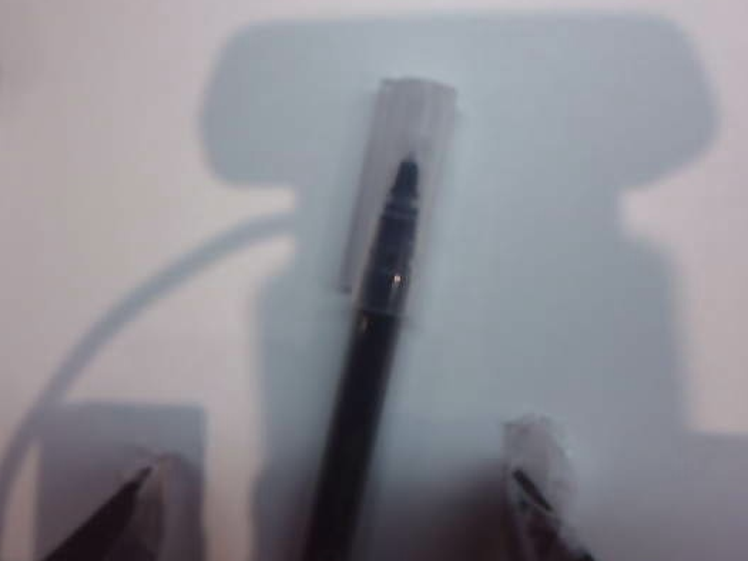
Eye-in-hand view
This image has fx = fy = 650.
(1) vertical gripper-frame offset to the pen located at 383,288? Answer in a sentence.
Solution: Shift 0.7in up to line up.
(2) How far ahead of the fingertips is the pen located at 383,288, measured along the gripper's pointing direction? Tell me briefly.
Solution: Around 0.9in forward.
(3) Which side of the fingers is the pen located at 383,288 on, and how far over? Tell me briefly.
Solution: 0.3in right, more or less.
